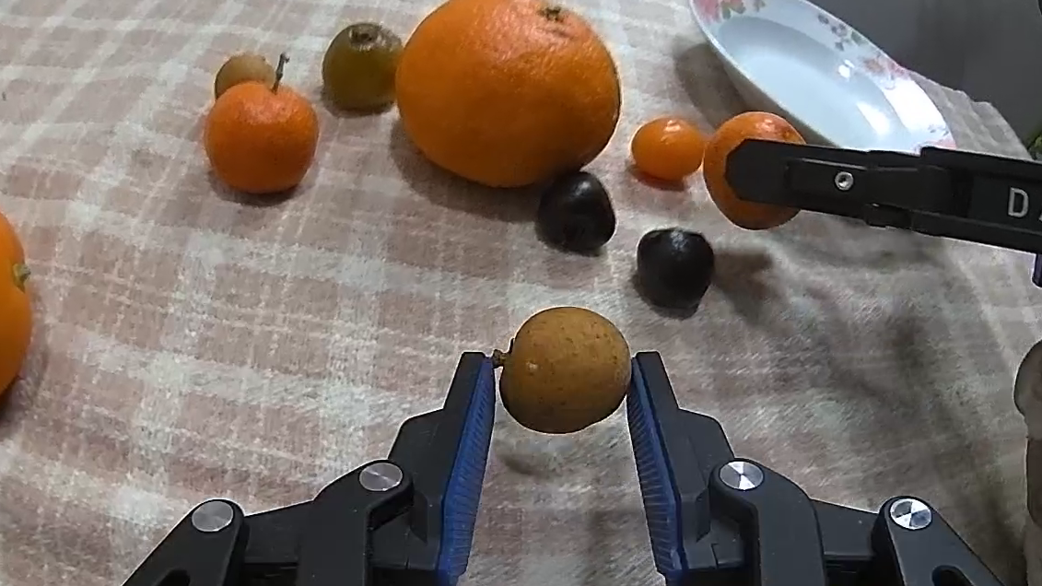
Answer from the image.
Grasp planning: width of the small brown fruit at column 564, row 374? 2.7cm
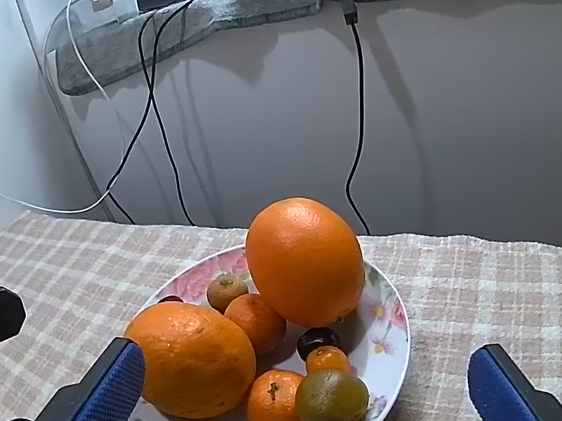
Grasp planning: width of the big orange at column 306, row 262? 6.1cm
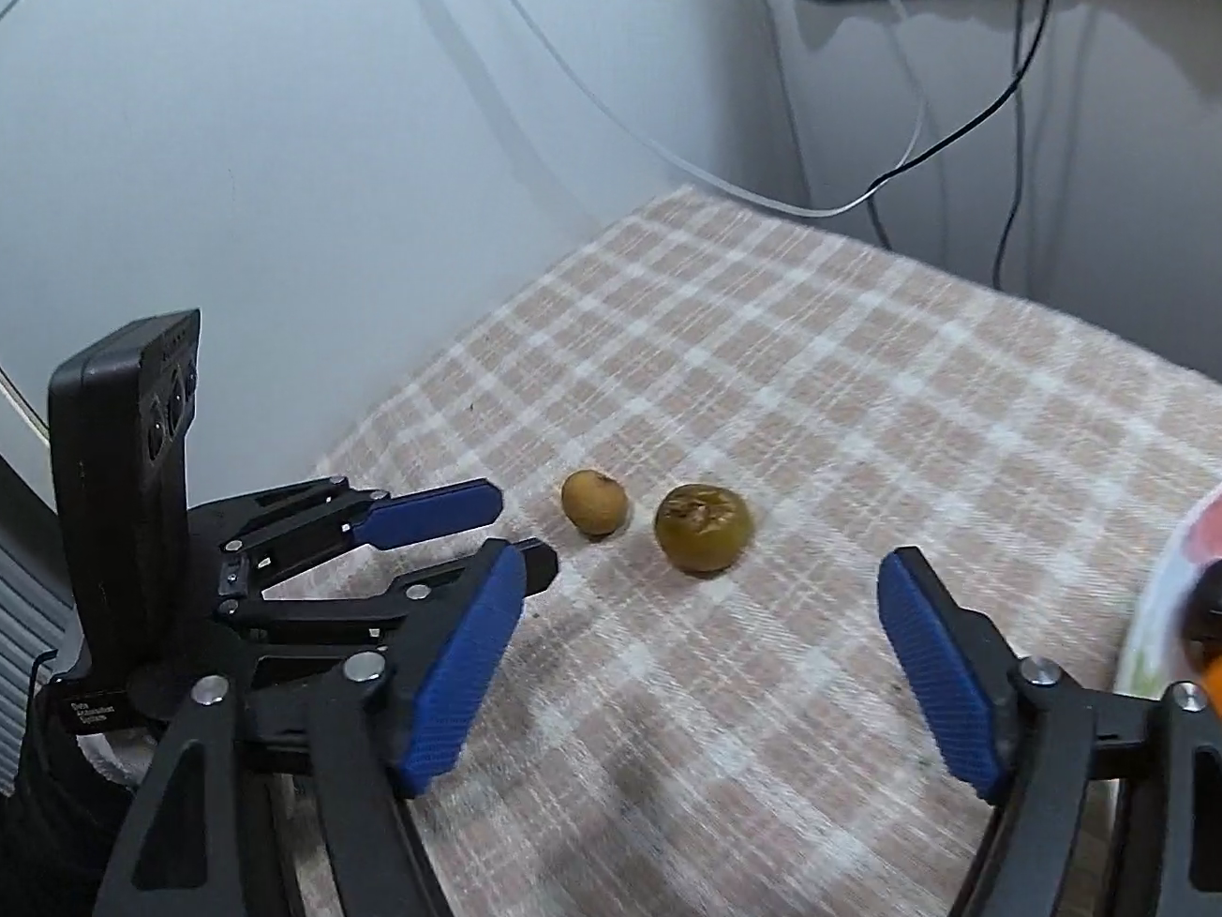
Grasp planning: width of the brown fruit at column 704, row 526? 3.5cm
